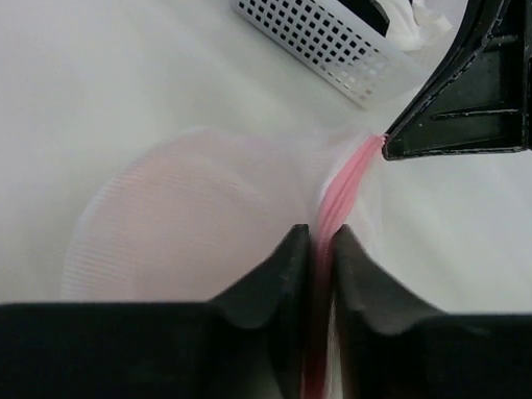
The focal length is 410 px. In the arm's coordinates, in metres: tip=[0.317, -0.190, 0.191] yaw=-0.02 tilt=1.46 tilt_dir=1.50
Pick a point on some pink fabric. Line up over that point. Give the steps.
Pink fabric: pixel (340, 195)
Spot straight below the gripper: (319, 235)
Error right in the picture ≈ 0.006 m
Error up in the picture ≈ 0.016 m
Picture right, in the arm's axes = (cos(yaw), sin(yaw)) = (cos(-0.02), sin(-0.02)) = (1.000, -0.020)
Picture up, in the arm's axes = (-sin(yaw), cos(yaw)) = (0.020, 1.000)
Move = error right · picture right + error up · picture up = 0.006 · (1.000, -0.020) + 0.016 · (0.020, 1.000) = (0.006, 0.016) m
Target = tip + move = (0.317, -0.190) + (0.006, 0.016) = (0.323, -0.174) m
Distance to move = √(0.006² + 0.016²) = 0.017 m
Already lined up (within 0.02 m)? 0.017 < 0.02, so yes
